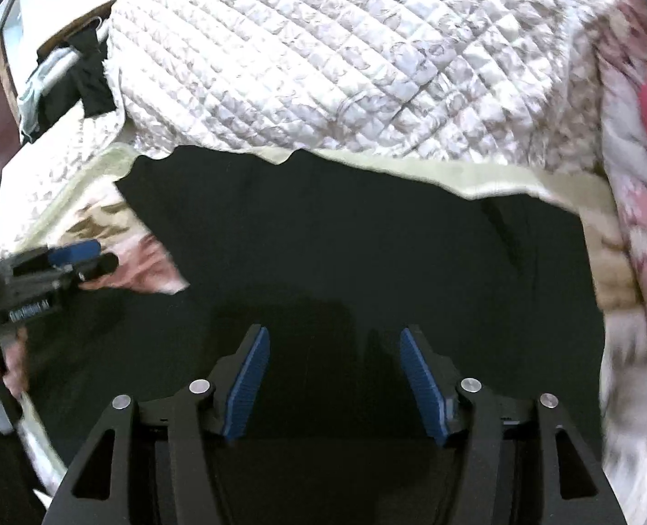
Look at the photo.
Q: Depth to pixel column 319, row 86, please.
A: 318 mm.
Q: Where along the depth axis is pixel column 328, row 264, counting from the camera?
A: 211 mm.
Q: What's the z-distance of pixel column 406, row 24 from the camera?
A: 224 mm.
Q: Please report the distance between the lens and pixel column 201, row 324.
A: 194 mm.
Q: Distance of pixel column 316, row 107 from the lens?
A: 336 mm.
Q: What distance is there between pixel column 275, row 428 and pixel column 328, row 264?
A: 123 mm.
